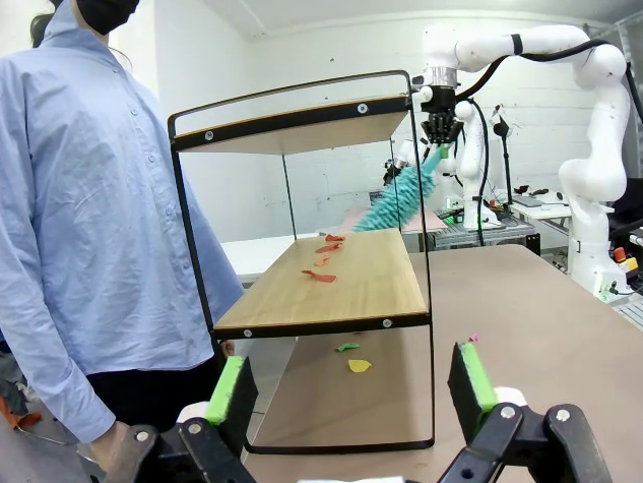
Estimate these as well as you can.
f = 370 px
the spot at x=21, y=379 or the spot at x=451, y=319 farther away - the spot at x=21, y=379
camera-to-spot at x=52, y=145 distance - 0.374m
Distance (the spot at x=451, y=319, the spot at x=21, y=379) - 2.010m
distant one of the spot at x=218, y=61, the spot at x=335, y=391 - the spot at x=218, y=61
range the spot at x=218, y=61 to the spot at x=335, y=391 - 2.912m
the spot at x=104, y=387 z-depth - 0.439m
